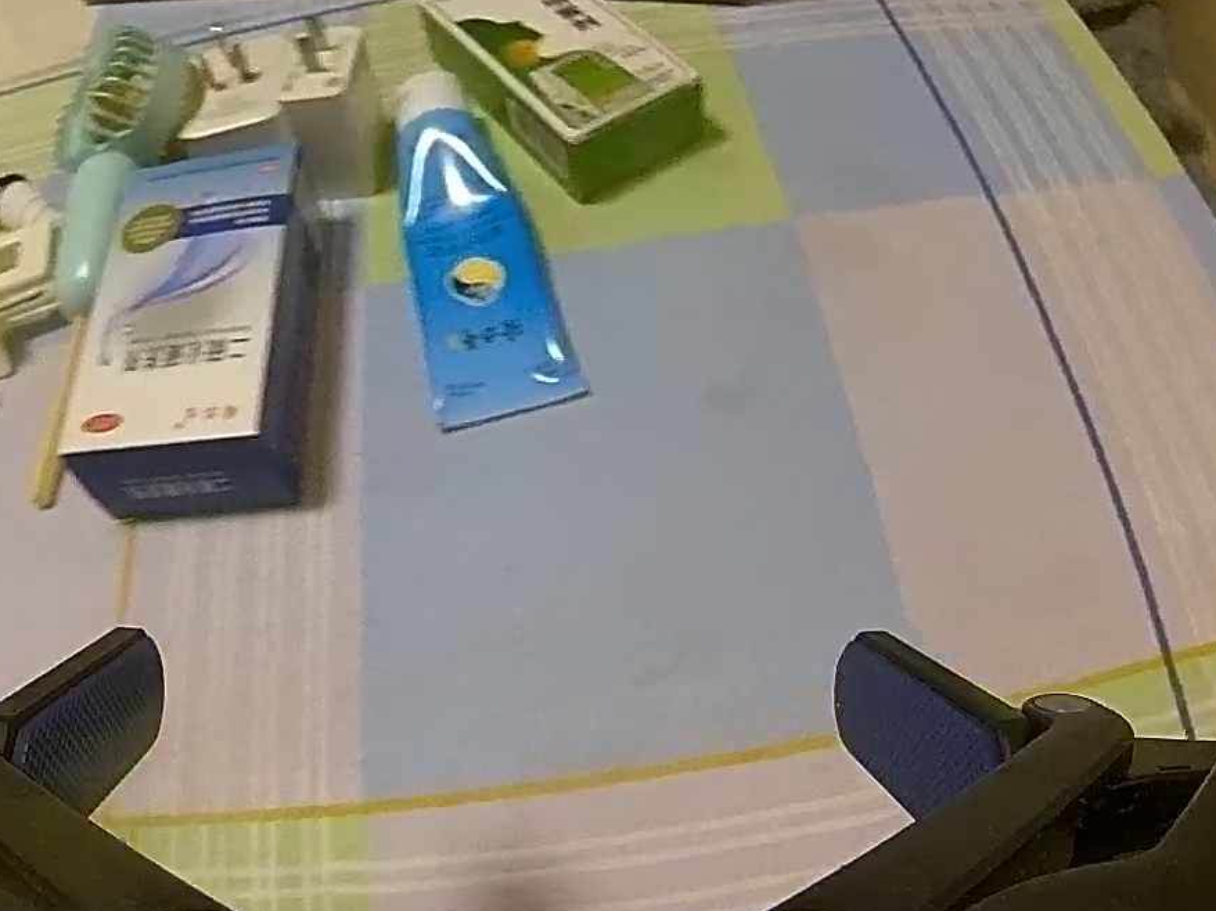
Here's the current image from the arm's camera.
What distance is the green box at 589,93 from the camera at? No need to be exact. 35 centimeters
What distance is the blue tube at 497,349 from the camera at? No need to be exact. 32 centimeters
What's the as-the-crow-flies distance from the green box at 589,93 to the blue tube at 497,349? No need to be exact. 10 centimeters
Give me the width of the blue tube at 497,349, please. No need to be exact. 4 centimeters
